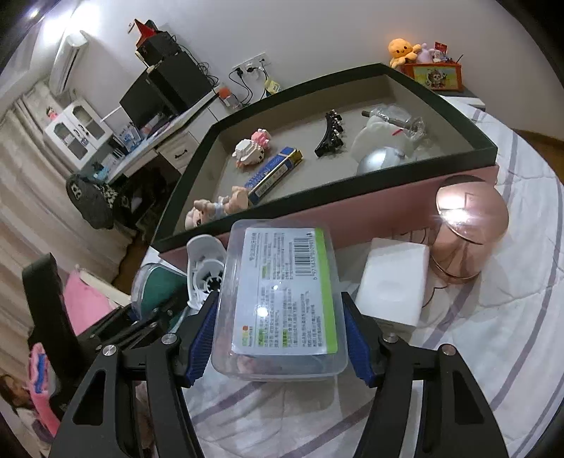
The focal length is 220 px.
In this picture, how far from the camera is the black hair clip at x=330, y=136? 21.1 cm
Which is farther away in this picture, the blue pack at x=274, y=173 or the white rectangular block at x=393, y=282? the blue pack
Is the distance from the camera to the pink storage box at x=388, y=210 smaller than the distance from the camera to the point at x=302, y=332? no
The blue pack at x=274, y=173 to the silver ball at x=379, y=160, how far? 11.9 cm
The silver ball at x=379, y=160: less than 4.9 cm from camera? no
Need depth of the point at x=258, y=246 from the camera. 11.3 cm
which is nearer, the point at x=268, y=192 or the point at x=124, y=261 the point at x=268, y=192
